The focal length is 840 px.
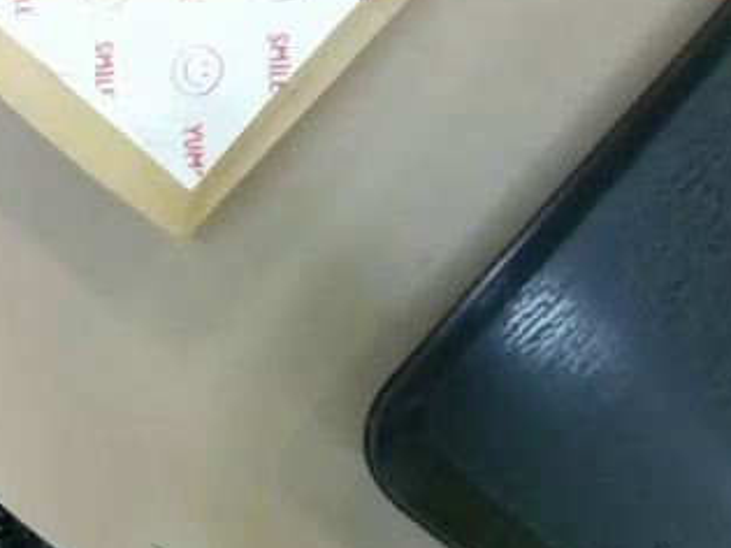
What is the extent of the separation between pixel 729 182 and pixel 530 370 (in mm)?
102

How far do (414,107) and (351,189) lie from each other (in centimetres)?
3.6

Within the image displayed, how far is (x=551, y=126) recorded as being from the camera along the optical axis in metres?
0.292

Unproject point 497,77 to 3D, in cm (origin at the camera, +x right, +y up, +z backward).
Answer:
(4.6, 7.0, -28.9)

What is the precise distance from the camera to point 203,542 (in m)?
0.305

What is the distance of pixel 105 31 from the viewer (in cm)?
28.2

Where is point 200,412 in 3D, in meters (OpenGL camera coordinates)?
(-0.060, -0.050, -0.300)

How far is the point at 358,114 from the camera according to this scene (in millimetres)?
290

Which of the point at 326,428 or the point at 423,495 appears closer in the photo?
the point at 423,495

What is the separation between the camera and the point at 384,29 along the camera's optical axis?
28.5cm

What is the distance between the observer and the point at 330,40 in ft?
0.933

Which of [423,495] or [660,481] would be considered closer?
[423,495]

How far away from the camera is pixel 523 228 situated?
0.922 ft

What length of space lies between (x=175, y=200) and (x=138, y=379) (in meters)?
0.067

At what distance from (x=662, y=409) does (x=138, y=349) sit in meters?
0.195

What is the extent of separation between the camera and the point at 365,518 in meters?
0.306

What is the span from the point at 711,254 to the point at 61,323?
0.239 m

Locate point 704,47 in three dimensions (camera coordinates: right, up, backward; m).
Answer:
(0.121, 0.084, -0.280)

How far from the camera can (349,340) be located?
0.299 metres

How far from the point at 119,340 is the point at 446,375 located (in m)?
0.118
